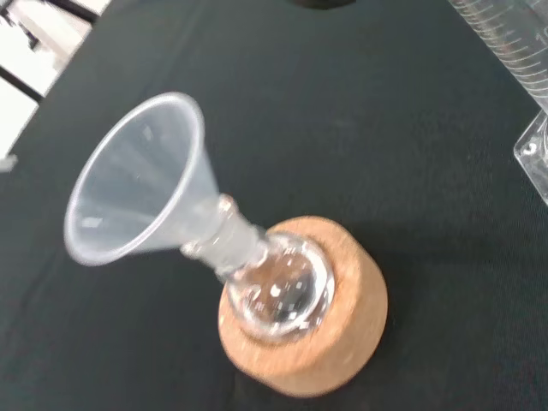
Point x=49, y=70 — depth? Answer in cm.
277.4 cm
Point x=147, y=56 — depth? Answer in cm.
58.1 cm
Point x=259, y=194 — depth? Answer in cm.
34.8 cm
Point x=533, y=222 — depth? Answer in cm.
23.4 cm
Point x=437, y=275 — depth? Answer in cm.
24.5 cm
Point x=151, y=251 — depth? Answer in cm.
38.1 cm
